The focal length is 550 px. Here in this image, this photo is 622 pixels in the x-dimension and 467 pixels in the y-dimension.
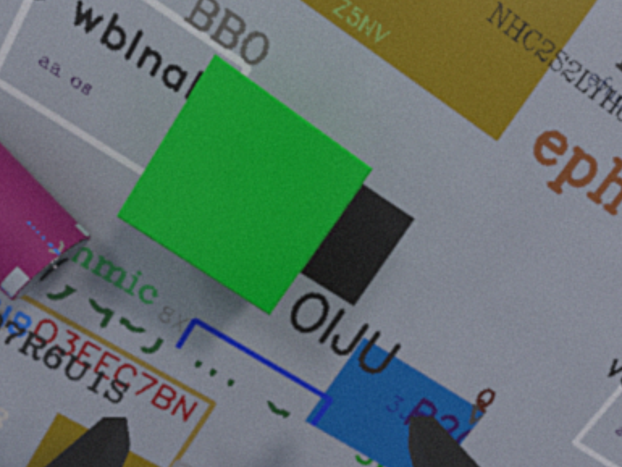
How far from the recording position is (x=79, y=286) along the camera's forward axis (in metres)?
0.204

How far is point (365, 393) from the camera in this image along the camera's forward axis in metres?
0.213

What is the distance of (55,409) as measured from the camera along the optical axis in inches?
8.30

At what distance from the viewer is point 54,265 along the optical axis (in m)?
0.181

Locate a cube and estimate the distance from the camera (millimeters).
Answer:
[243, 186], 150 millimeters

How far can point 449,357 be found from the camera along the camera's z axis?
21.2 centimetres

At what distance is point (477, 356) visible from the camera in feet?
0.697

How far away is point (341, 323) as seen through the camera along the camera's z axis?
0.685 ft
